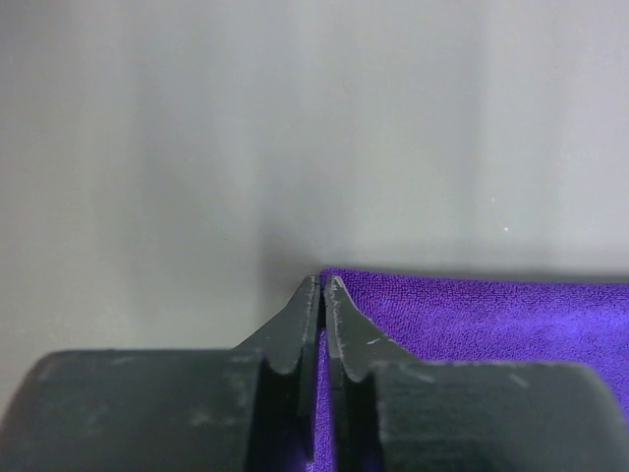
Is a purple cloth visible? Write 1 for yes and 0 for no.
1

